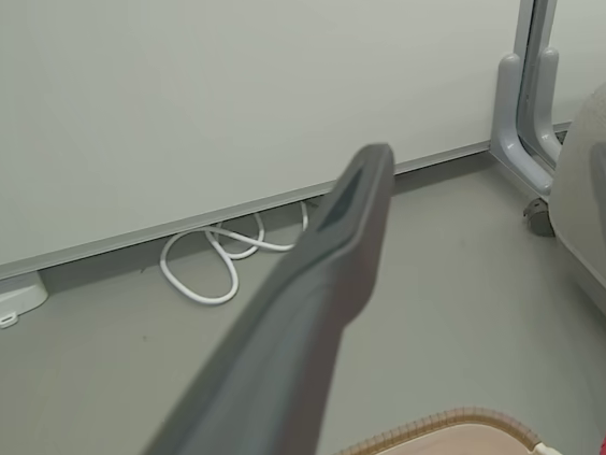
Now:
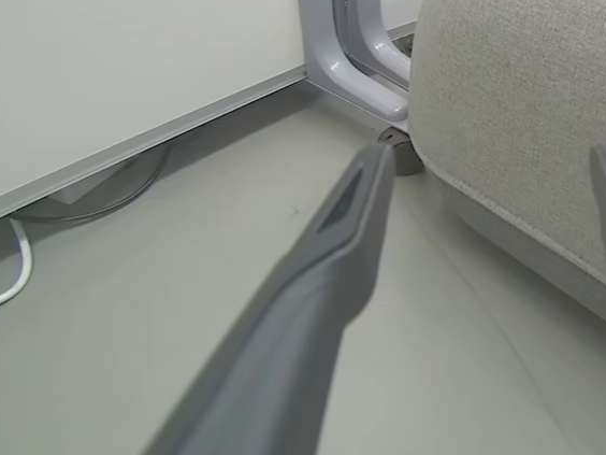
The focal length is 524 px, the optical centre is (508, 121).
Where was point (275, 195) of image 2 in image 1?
[451, 227]
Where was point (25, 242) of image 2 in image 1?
[306, 218]
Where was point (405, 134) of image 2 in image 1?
[546, 205]
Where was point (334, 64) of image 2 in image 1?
[510, 144]
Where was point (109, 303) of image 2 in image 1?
hidden
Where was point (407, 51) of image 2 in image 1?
[561, 143]
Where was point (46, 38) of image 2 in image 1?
[352, 103]
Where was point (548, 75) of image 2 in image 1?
out of view
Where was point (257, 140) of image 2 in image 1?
[447, 187]
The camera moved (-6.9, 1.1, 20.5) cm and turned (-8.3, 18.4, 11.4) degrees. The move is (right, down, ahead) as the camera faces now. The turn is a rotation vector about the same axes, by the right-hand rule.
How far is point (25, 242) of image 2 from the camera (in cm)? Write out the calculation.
Match in image 1: (306, 218)
Lens distortion: too large to triangulate
Depth ≈ 47.8 cm
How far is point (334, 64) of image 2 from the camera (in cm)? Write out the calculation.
Match in image 1: (510, 144)
Lens distortion: small
With the camera's turn undone = (510, 144) rotated by (8.3, -18.4, -11.4) degrees = (333, 84)
Parallax in y = 84 - 64 = 20 px
Pixels from centre = 84 - 121 = -37 px
Depth = (focal length * move down - pixels from centre * move ahead) / parallax = (524 * 1.1 - (-37) * 20.5) / 20 = (576.4 - (-758.5)) / 20 = 1334.9 / 20 = 66.7 cm
